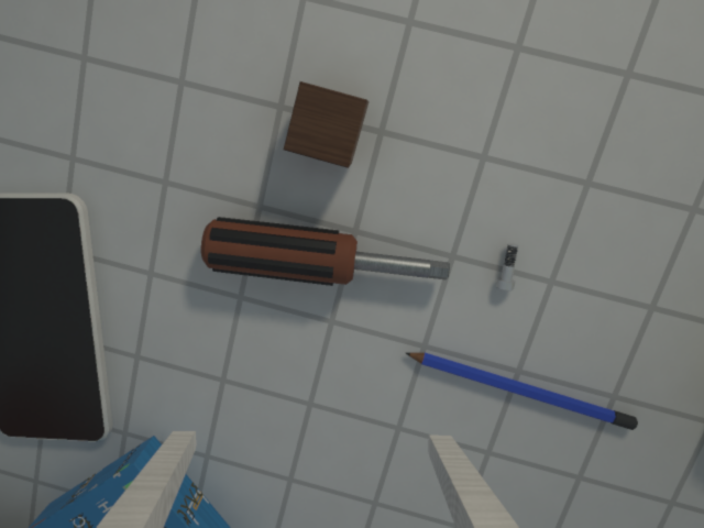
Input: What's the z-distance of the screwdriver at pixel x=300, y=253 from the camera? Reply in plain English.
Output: Roughly 28.0 centimetres from the viewpoint.
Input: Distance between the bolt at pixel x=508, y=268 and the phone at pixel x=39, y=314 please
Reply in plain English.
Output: 26.7 centimetres
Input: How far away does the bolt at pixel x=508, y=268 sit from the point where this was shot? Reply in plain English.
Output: It's roughly 29.6 centimetres from the lens.
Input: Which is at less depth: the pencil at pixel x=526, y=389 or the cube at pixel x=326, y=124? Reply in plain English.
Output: the cube
